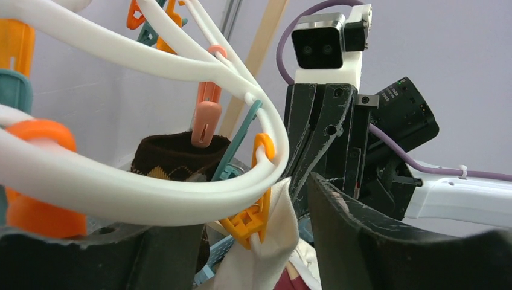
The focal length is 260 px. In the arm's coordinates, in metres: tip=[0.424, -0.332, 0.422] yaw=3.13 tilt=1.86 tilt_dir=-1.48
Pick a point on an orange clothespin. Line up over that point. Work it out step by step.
Orange clothespin: at (249, 217)
Going straight down, the gripper lands at: (256, 178)
Gap right in the picture ≈ 0.000 m
Gap up in the picture ≈ -0.020 m
Picture right, in the arm's axes = (cos(yaw), sin(yaw)) = (cos(3.13), sin(3.13)) = (-1.000, 0.012)
Picture up, in the arm's axes = (-sin(yaw), cos(yaw)) = (-0.012, -1.000)
Move = gap right × picture right + gap up × picture up = 0.000 × (-1.000, 0.012) + (-0.020) × (-0.012, -1.000) = (0.000, 0.020) m
New position = tip + move = (0.424, -0.332) + (0.000, 0.020) = (0.424, -0.312) m
Length of the move = √(0.000² + 0.020²) = 0.02000 m
Lined up already (within 0.02 m)? 0.02000 ≥ 0.02, so no
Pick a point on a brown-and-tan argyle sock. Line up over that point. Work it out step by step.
Brown-and-tan argyle sock: at (168, 159)
Going straight down, the gripper lands at: (256, 178)
Gap right in the picture ≈ -0.055 m
Gap up in the picture ≈ 0.037 m
Picture right, in the arm's axes = (cos(yaw), sin(yaw)) = (cos(3.13), sin(3.13)) = (-1.000, 0.012)
Picture up, in the arm's axes = (-sin(yaw), cos(yaw)) = (-0.012, -1.000)
Move = gap right × picture right + gap up × picture up = -0.055 × (-1.000, 0.012) + 0.037 × (-0.012, -1.000) = (0.055, -0.038) m
New position = tip + move = (0.424, -0.332) + (0.055, -0.038) = (0.479, -0.370) m
Length of the move = √(0.055² + (-0.038)²) = 0.067 m
Lined up already (within 0.02 m)? 0.067 ≥ 0.02, so no
